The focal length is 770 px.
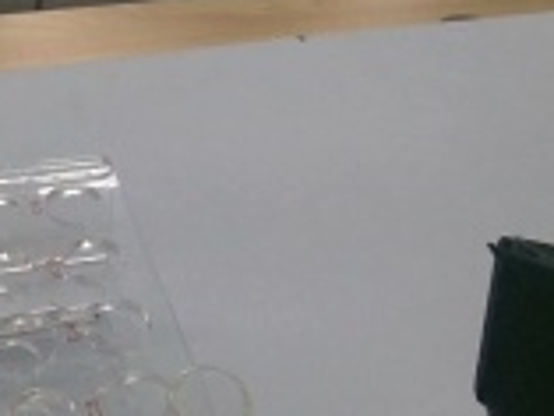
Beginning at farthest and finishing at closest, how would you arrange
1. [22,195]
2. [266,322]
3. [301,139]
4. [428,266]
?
[301,139], [428,266], [266,322], [22,195]

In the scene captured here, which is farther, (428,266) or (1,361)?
(428,266)

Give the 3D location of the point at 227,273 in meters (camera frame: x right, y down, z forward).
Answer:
(-0.021, 0.027, 0.310)

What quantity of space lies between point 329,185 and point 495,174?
0.282ft

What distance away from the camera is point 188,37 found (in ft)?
1.616

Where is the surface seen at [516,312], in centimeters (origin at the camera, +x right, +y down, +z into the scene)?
(2.9, 1.3, 9.9)

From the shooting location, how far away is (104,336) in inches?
7.38

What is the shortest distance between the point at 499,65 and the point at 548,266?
41.4 centimetres

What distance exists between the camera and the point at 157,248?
31.5 cm

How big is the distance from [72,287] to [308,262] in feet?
0.470

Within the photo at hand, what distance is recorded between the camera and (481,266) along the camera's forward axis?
0.343 meters

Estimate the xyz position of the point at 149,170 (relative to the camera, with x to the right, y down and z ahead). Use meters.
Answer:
(-0.059, -0.017, 0.352)

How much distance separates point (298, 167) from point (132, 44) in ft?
0.537

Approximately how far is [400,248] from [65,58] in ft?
0.770

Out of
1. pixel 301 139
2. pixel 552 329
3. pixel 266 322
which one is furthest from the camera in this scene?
pixel 301 139

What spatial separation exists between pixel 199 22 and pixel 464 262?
0.257 meters

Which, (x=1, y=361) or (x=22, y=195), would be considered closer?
(x=1, y=361)

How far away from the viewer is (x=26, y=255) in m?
0.202

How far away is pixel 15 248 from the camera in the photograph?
203 millimetres

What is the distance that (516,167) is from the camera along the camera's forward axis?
0.406m

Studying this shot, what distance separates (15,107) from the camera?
0.372 metres

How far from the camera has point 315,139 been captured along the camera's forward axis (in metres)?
0.395

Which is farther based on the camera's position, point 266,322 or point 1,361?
point 266,322
